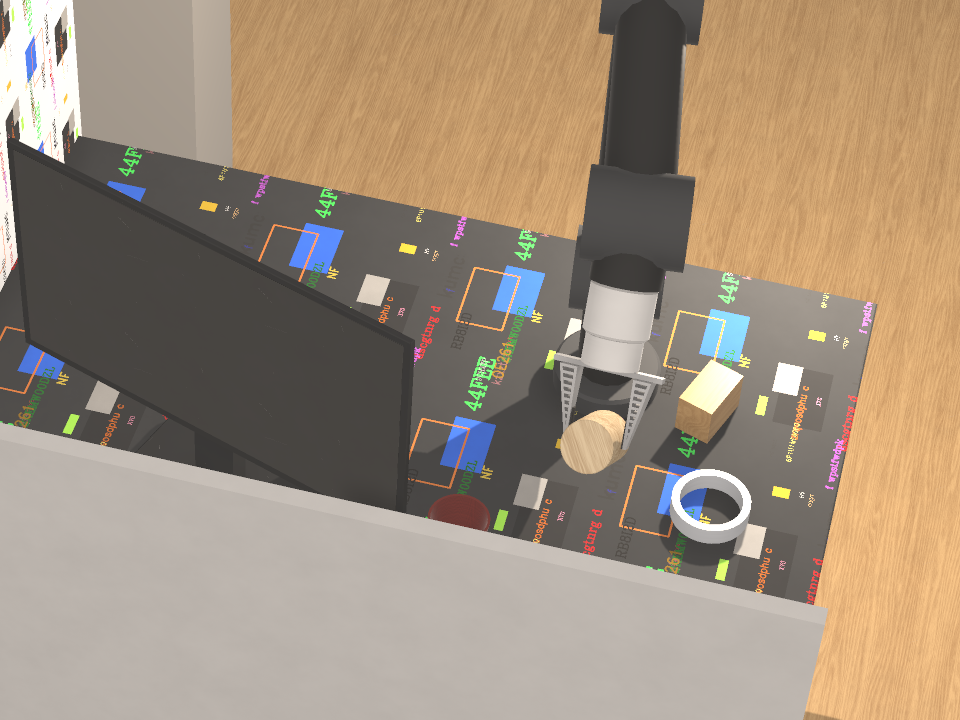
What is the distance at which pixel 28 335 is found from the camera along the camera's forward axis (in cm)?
344.6

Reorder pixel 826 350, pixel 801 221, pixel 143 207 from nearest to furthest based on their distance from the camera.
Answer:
pixel 143 207 → pixel 826 350 → pixel 801 221

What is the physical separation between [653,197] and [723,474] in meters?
0.602

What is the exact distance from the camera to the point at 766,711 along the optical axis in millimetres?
2811

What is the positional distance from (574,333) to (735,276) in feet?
0.850

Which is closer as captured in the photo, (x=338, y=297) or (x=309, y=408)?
(x=309, y=408)

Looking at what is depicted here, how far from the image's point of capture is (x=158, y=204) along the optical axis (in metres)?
3.774

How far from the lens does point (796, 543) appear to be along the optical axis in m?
3.448

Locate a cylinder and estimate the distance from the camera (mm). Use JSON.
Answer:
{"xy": [593, 442], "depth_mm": 3034}

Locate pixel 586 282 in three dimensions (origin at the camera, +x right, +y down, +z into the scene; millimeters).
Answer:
(125, -91, 3416)

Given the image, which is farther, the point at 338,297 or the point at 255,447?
the point at 338,297

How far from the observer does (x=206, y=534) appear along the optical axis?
282.4 centimetres

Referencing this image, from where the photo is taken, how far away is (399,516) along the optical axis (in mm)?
2756

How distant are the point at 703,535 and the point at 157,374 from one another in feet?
2.195

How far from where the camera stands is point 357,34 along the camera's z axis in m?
5.008

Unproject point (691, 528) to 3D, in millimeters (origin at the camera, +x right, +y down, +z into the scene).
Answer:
(250, 199, 3431)

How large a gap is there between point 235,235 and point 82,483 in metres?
0.974

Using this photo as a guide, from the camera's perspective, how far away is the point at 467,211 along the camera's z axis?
473.1 centimetres
